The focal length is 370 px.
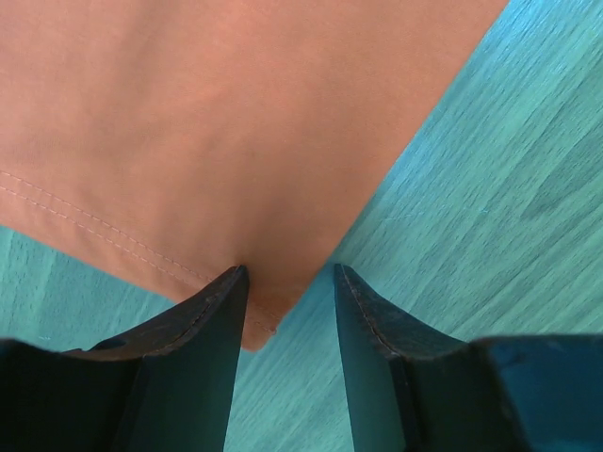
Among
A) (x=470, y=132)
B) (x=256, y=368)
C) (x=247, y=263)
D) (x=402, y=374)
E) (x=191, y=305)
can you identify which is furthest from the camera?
(x=256, y=368)

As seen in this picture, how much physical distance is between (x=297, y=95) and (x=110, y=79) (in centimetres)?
6.1

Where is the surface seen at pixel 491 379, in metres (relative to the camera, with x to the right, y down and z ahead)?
(0.016, 0.013, 0.031)

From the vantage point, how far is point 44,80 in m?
0.12

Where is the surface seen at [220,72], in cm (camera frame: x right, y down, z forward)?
(-2.7, -5.0, 11.7)

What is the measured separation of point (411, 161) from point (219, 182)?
0.225ft

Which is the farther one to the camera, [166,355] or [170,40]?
[170,40]

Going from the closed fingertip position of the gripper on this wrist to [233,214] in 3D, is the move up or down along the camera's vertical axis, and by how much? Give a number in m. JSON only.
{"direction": "up", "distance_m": 0.023}

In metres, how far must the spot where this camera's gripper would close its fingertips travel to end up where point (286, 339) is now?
0.04

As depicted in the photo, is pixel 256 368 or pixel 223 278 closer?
pixel 223 278

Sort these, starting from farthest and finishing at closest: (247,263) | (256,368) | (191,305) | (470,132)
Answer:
(256,368) → (247,263) → (470,132) → (191,305)

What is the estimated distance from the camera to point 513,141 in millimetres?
124

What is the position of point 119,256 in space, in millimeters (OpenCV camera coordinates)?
(-75, 10, 149)

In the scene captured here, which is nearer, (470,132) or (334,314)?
(470,132)

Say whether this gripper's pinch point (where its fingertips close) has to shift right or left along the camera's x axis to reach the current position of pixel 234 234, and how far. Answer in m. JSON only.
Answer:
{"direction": "left", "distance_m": 0.021}

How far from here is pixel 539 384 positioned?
0.100 ft

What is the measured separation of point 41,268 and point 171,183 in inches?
2.85

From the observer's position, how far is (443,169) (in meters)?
0.13

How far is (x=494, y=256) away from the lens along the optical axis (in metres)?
0.14

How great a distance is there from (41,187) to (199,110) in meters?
0.07

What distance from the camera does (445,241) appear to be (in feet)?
0.46

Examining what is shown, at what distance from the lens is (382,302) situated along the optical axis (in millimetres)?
99

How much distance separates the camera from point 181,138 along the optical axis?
0.415 ft

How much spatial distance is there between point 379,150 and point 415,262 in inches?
1.90

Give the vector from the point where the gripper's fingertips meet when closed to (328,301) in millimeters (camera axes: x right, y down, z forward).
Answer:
(16, 14, 7)

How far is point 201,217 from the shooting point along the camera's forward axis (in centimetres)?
14.0
